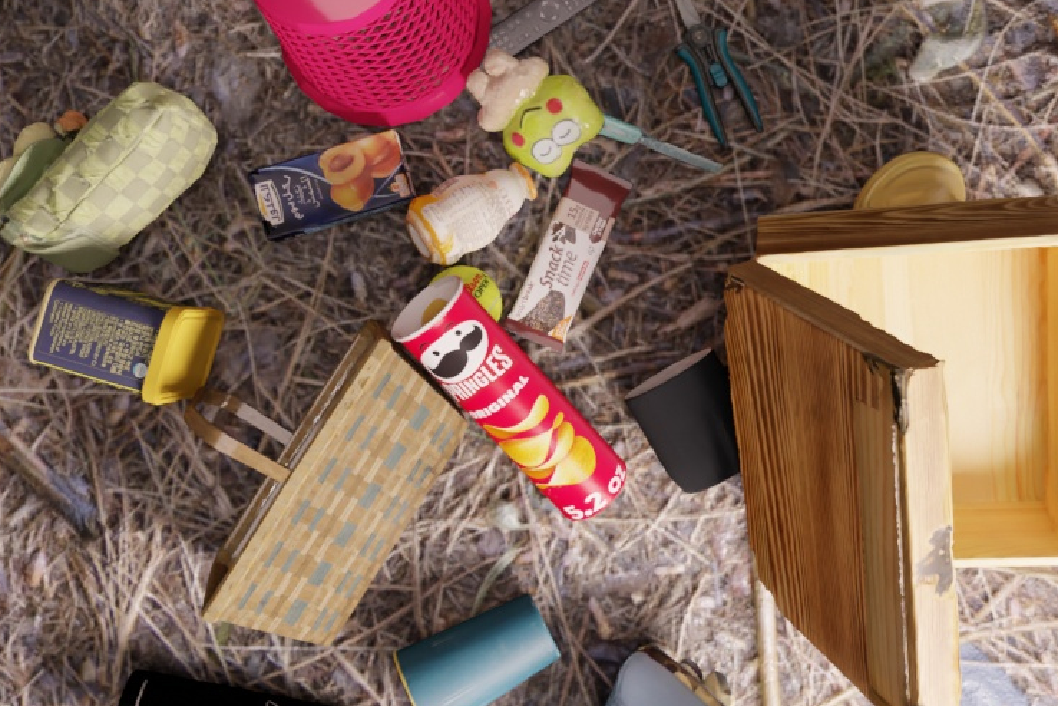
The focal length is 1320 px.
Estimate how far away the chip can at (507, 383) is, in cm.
105.5
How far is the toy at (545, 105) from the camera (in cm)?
109.9
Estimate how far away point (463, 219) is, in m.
1.067
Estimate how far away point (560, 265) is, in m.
1.119
